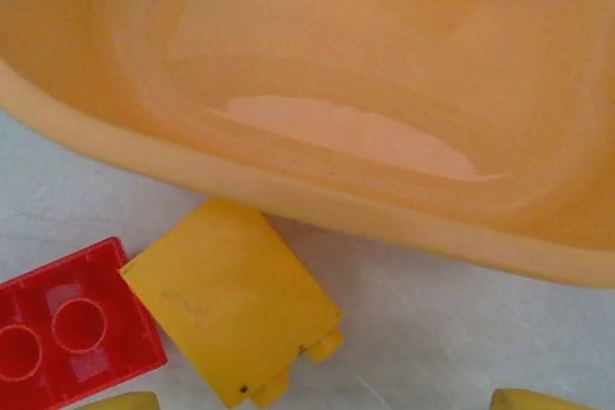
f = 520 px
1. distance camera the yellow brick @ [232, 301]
The camera is 11.0 cm from the yellow brick @ [232, 301].
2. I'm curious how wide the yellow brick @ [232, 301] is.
About 3.2 cm, judging by the image.
